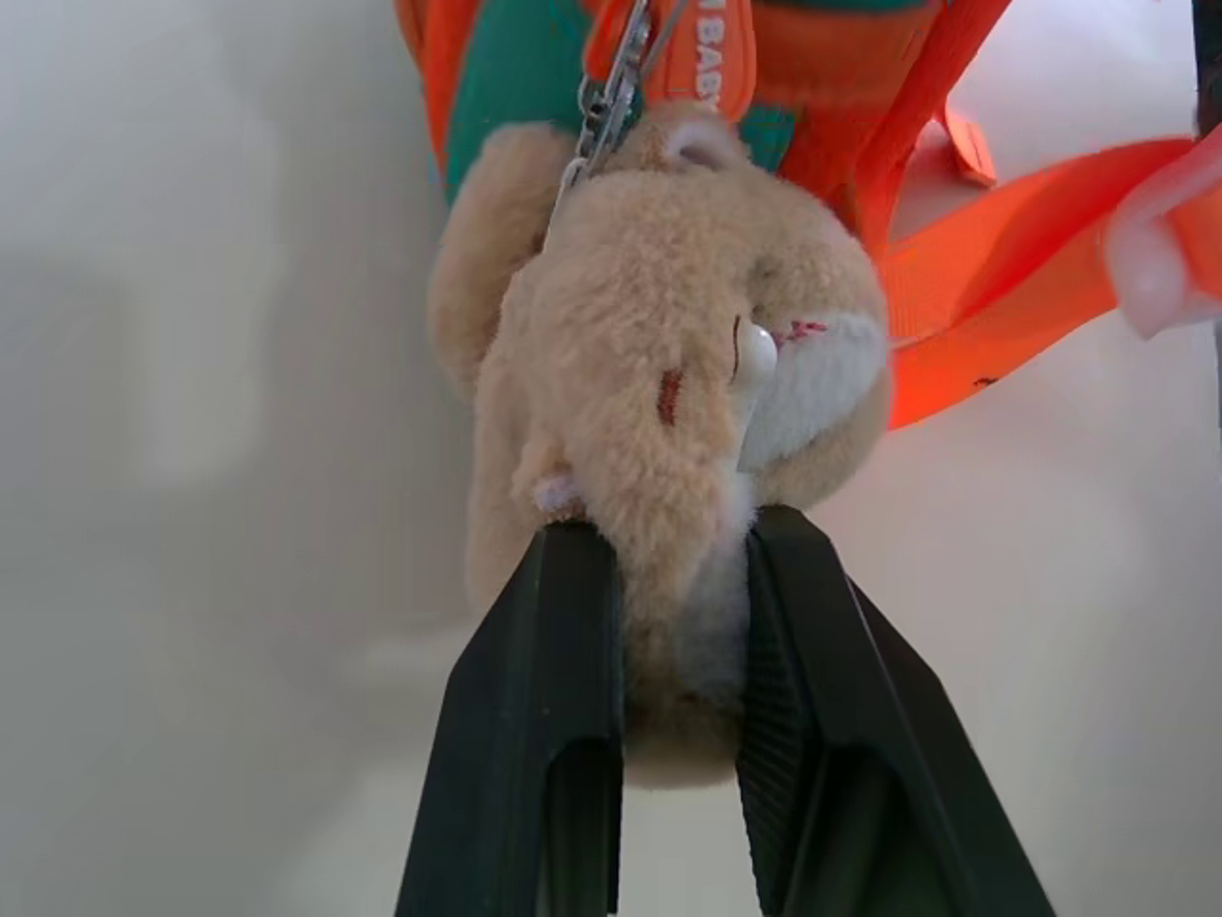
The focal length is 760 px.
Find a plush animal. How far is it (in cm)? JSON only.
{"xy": [673, 367], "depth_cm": 8.1}
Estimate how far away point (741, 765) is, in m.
0.077
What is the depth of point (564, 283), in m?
0.086
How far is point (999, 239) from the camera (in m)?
0.165
